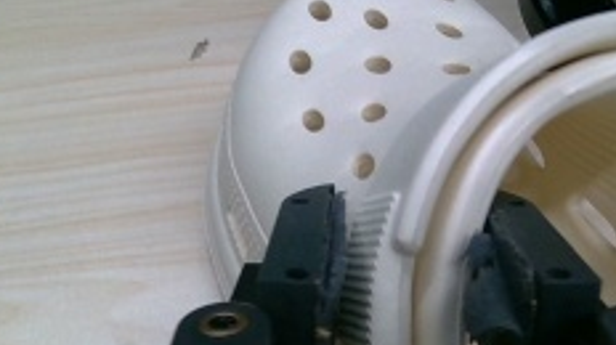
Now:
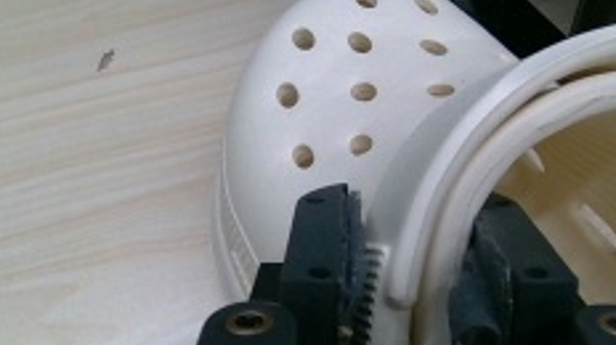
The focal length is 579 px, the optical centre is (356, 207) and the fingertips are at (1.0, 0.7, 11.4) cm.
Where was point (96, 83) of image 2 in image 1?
[188, 72]
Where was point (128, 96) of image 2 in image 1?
[218, 90]
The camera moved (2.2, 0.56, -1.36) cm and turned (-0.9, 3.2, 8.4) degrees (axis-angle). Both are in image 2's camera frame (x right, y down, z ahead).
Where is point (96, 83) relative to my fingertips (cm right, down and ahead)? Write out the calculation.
Same point in image 1: (188, 72)
Lens distortion: small
Without the rotation = (188, 72) rotated by (0.9, -3.2, -8.4) degrees = (133, 89)
Parallax in x = 133 - 96 = 37 px
Pixels from centre = 133 - 356 = -223 px
Depth = (focal length · move right - pixels from centre · move ahead) / parallax = (579 · 2.2 - (-223) · (-1.36)) / 37 = (1273.8 - 303.28) / 37 = 970.52 / 37 = 26.2 cm
Right of the camera = (x - centre x) · depth / focal length = (96 - 356) · 26.2 / 579 = -11.8 cm
Down from the camera = (y - centre y) · depth / focal length = (83 - 207) · 26.2 / 579 = -5.6 cm
From the fingertips = (right, down, depth) - fingertips = (-11.8, -5.6, 26.2) - (1.0, 0.7, 11.4) = (-12.8, -6.3, 14.8) cm
Would closing now pinch that exact spot? no
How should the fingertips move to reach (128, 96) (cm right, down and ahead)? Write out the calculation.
Same point in image 1: (218, 90)
Lens distortion: small
Without the rotation = (218, 90) rotated by (0.9, -3.2, -8.4) degrees = (166, 103)
Parallax in x = 166 - 128 = 38 px
Pixels from centre = 166 - 356 = -190 px
Depth = (focal length · move right - pixels from centre · move ahead) / parallax = (579 · 2.2 - (-190) · (-1.36)) / 38 = (1273.8 - 258.4) / 38 = 1015.4 / 38 = 26.7 cm
Right of the camera = (x - centre x) · depth / focal length = (128 - 356) · 26.7 / 579 = -10.5 cm
Down from the camera = (y - centre y) · depth / focal length = (96 - 207) · 26.7 / 579 = -5.1 cm
From the fingertips = (right, down, depth) - fingertips = (-10.5, -5.1, 26.7) - (1.0, 0.7, 11.4) = (-11.5, -5.8, 15.3) cm
Would closing now pinch that exact spot? no
